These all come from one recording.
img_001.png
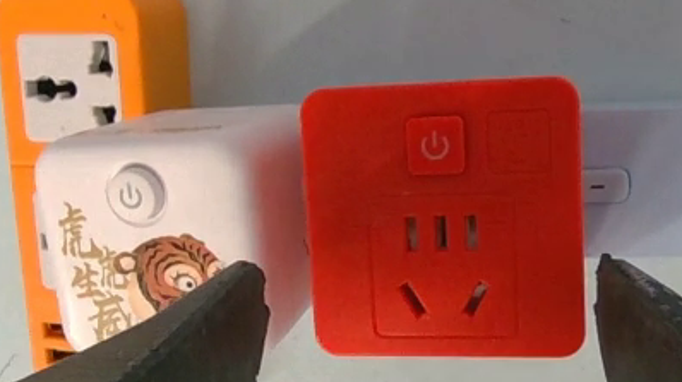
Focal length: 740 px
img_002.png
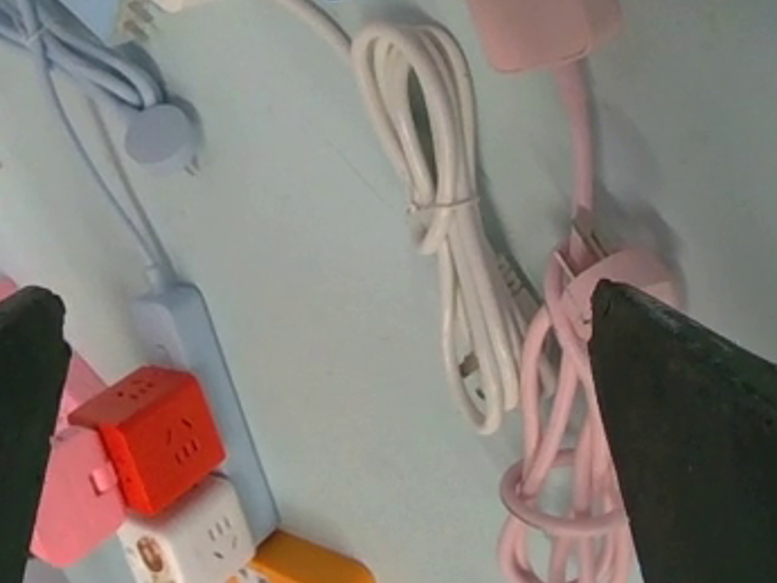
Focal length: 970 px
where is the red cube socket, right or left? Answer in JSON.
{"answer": "left"}
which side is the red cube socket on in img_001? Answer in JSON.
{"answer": "right"}
